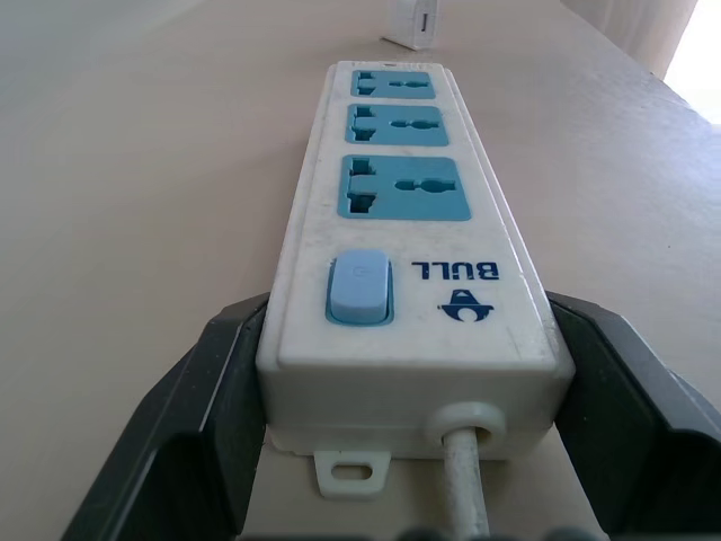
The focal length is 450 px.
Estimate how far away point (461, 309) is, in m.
0.09
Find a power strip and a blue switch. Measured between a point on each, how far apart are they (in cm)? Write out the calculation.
Power strip: at (411, 331), depth ≈ 8.1 cm
Blue switch: at (362, 271), depth ≈ 8.7 cm
Difference across the image ≈ 1.4 cm
Depth difference = 8.7 − 8.1 = 0.6 cm
Straight-line distance = √(difference across the image² + depth difference²) = √(1.4² + 0.6²) = 1.5 cm
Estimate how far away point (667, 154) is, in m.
0.21
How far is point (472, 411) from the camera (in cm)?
8.0
